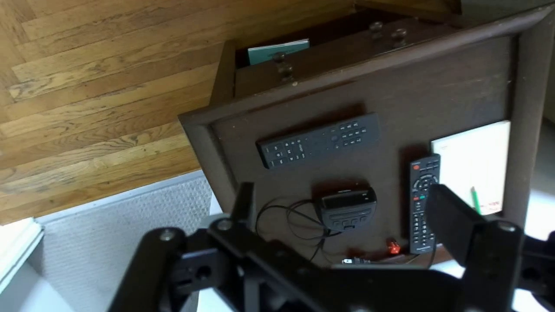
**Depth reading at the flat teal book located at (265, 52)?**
83.4 cm

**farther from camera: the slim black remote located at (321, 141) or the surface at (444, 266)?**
the surface at (444, 266)

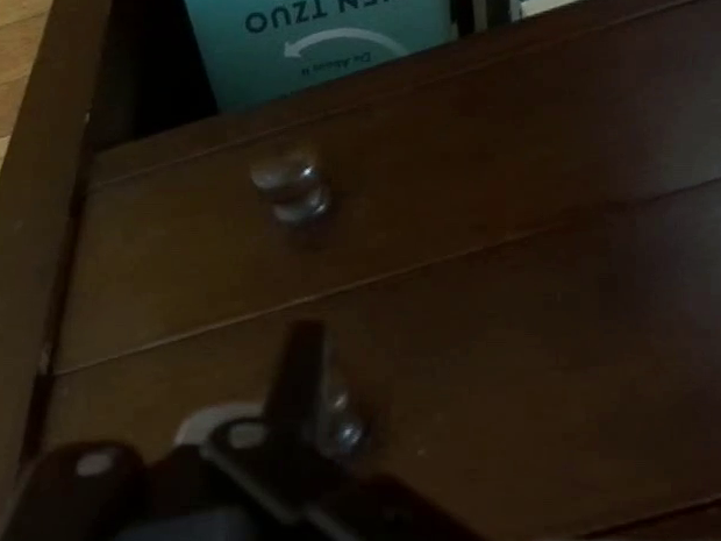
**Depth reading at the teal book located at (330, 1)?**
52.2 cm

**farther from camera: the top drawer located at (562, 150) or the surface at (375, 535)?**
the top drawer located at (562, 150)

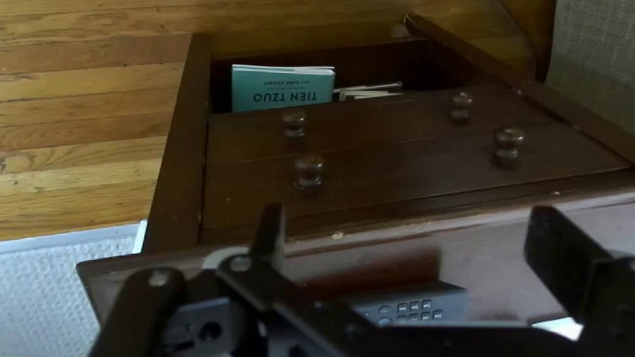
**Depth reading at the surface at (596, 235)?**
38.6 cm

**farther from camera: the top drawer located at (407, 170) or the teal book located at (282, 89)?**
the teal book

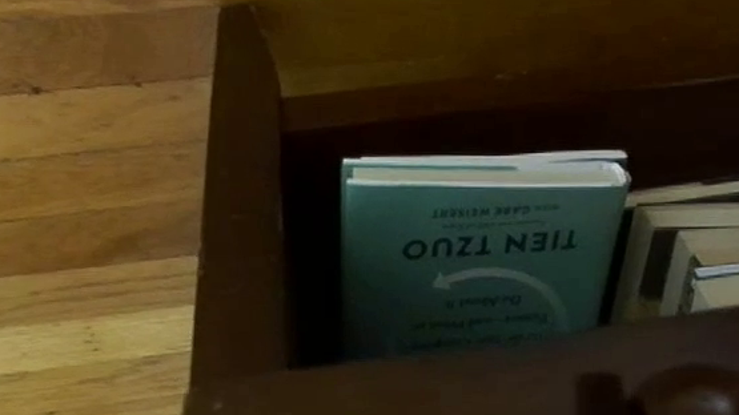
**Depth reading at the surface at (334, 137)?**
58.1 cm

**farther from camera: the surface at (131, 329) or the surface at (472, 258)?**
the surface at (131, 329)

